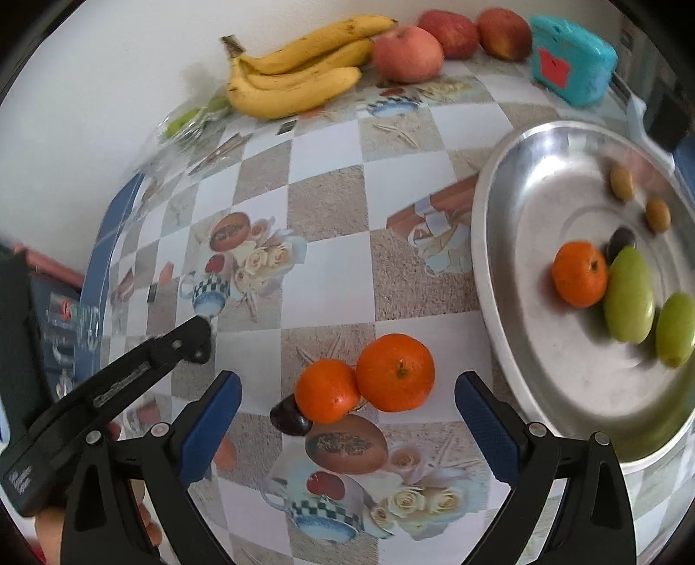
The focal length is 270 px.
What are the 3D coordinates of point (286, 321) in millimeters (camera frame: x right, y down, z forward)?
(-41, 16, 181)

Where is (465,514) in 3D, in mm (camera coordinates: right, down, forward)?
(71, 128, 108)

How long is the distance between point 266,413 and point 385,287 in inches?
4.67

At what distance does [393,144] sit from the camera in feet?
0.612

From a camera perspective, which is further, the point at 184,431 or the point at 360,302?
the point at 360,302

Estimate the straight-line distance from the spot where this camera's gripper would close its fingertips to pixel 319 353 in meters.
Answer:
0.042

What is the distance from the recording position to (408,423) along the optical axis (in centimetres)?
13.7

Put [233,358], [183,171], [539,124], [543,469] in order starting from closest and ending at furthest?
[543,469], [539,124], [233,358], [183,171]

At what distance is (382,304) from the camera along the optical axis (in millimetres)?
161

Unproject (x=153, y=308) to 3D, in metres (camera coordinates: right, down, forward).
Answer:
(-0.222, 0.011, 0.249)

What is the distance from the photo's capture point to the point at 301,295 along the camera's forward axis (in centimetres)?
18.2

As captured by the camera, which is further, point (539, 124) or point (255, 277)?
point (255, 277)

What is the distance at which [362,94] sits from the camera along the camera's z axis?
221 mm

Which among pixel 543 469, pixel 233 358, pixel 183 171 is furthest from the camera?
pixel 183 171

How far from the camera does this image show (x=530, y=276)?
0.131m

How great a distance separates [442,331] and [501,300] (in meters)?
0.040

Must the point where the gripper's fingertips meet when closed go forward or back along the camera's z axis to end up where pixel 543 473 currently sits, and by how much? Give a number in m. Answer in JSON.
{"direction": "back", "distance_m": 0.086}

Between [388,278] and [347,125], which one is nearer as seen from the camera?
[388,278]

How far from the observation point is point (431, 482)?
122 mm

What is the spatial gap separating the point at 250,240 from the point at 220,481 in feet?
0.684

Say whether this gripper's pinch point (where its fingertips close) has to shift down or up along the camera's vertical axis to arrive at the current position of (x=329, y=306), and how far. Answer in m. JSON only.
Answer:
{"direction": "up", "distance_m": 0.032}

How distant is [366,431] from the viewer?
0.144m

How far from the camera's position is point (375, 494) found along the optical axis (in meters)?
0.129

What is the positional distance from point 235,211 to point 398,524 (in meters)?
0.285

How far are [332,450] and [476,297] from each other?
4.99 inches

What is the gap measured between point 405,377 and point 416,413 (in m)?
0.039

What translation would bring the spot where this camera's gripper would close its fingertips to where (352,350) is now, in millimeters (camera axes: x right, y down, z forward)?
(3, -5, 31)
